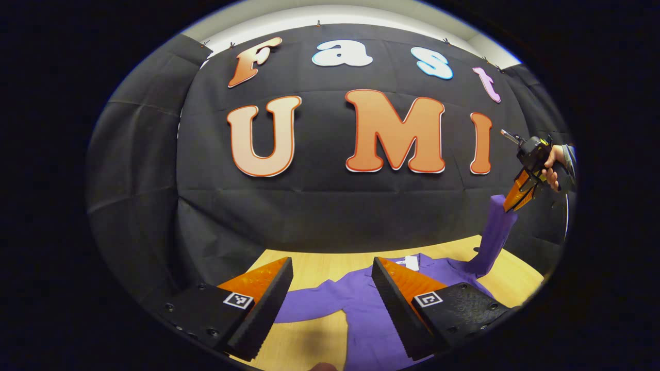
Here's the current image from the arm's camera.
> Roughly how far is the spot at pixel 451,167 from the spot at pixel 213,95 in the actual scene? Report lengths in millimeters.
It's about 1069 mm.
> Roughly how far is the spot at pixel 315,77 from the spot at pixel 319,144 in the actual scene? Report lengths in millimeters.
It's about 299 mm.
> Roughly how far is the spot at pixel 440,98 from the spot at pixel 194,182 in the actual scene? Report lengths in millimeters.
It's about 1113 mm.
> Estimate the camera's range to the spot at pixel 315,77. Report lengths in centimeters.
The depth is 46.0 cm.
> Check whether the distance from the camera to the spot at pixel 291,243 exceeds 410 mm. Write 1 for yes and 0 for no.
1
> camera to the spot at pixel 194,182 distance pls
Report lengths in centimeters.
About 56.9 cm from the camera.
